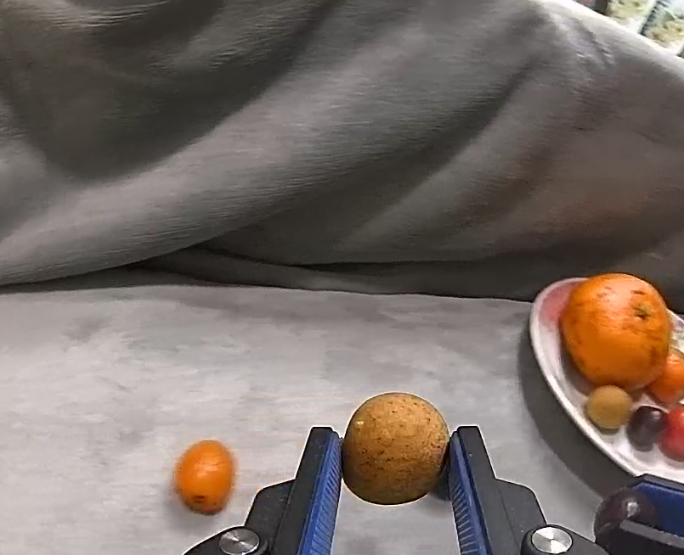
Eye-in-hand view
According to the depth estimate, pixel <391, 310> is 30.6 centimeters from the camera.
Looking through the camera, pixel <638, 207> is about 31.1 centimeters away.
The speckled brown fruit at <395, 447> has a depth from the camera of 11.6 centimeters.
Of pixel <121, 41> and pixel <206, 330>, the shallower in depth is pixel <121, 41>.
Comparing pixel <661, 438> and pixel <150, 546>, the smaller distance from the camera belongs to pixel <150, 546>.
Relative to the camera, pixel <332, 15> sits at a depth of 22.6 centimeters.
